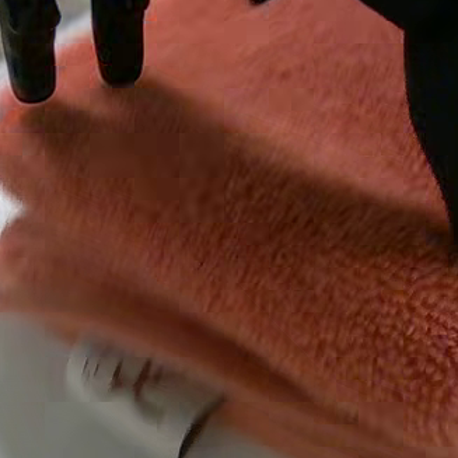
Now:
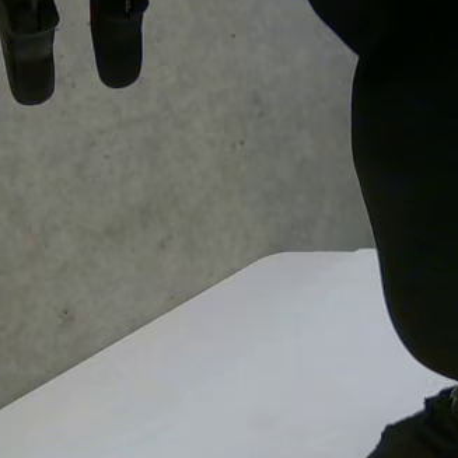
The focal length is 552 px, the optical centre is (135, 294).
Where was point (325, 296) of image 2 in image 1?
out of view
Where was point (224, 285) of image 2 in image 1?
out of view
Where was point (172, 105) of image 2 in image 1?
out of view
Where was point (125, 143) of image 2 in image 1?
out of view
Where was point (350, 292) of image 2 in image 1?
out of view
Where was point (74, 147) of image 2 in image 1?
out of view
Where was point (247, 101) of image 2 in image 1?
out of view
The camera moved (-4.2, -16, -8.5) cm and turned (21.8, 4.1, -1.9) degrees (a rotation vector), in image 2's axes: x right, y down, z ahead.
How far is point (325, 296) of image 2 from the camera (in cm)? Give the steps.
In image 1: out of view, so can't triangulate
Depth ≈ 74.1 cm
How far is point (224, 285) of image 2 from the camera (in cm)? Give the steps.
In image 1: out of view, so can't triangulate
Depth ≈ 92.8 cm
